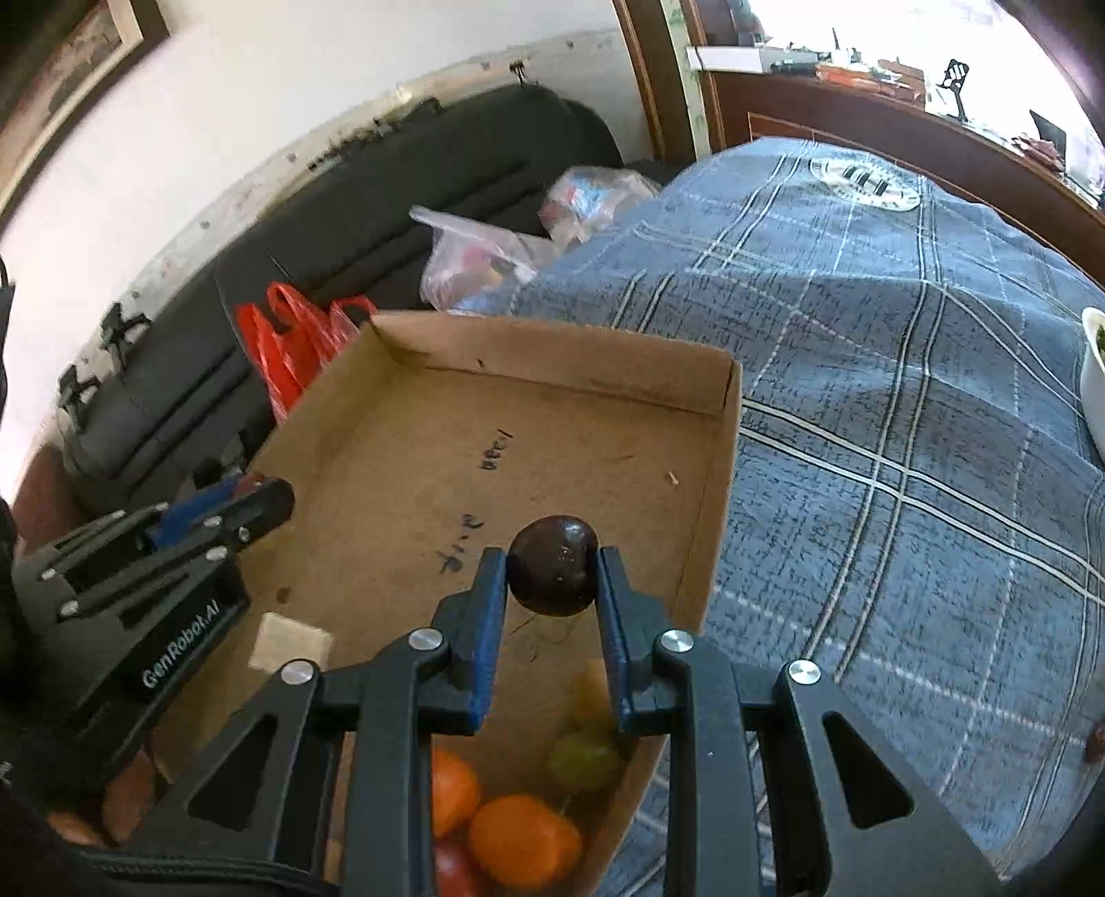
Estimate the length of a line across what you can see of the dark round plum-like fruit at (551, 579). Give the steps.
Physical size ≈ 2.8 cm
Endpoints: (551, 616), (553, 515)
Size in the image = √((553 - 551)² + (616 - 515)²) = 101 px
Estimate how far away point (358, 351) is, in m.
0.222
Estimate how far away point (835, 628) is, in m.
0.116
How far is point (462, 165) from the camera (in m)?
0.795
